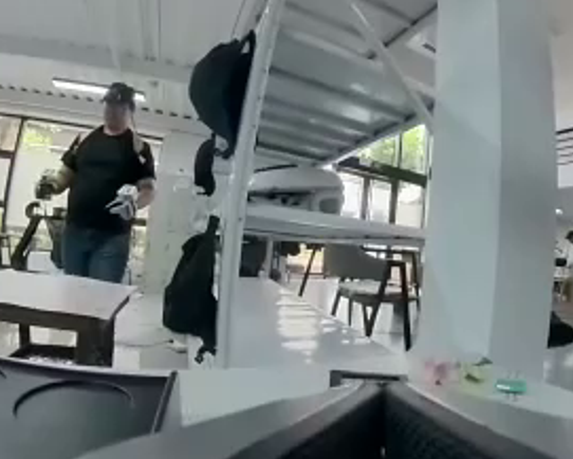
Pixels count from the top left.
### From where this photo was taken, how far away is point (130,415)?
Roughly 0.21 m.

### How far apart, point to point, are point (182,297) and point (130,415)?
Roughly 0.43 m.

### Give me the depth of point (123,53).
Roughly 3.57 m.

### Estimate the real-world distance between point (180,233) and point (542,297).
Roughly 5.04 m.

